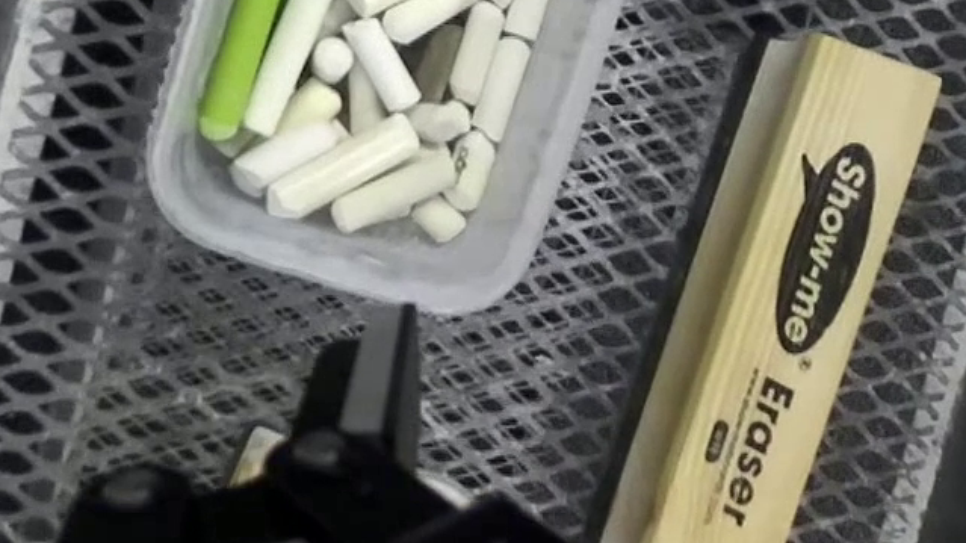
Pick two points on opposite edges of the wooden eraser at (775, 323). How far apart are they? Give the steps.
Physical size ~ 3.9 cm
Edges: (714, 304), (852, 349)
Size in the image = sqrt((852 - 714)**2 + (349 - 304)**2) = 145 px
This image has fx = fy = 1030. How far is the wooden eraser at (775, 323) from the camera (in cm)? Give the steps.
Depth = focal length * physical size / size in the image = 1030 * 3.9 / 145 = 27.7 cm
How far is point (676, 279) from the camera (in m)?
0.29
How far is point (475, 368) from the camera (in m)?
0.29
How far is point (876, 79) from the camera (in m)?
0.26
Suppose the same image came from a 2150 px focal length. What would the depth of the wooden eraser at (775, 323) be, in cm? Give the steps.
Depth = focal length * physical size / size in the image = 2150 * 3.9 / 145 = 57.8 cm
